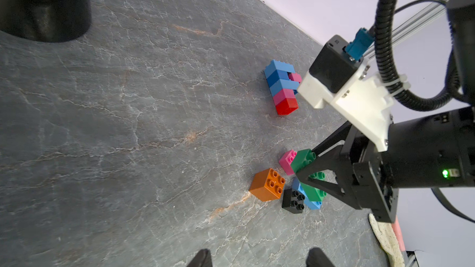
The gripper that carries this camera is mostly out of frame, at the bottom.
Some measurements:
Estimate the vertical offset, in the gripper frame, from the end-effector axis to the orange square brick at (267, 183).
down: 6.0 cm
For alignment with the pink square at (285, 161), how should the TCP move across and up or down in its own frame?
right: 5.2 cm, down: 6.6 cm
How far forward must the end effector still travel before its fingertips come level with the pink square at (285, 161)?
approximately 22.4 cm
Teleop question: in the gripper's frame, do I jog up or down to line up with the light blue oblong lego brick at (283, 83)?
up
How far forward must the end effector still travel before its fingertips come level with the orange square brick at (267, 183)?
approximately 15.0 cm
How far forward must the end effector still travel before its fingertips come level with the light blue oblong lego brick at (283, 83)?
approximately 31.7 cm
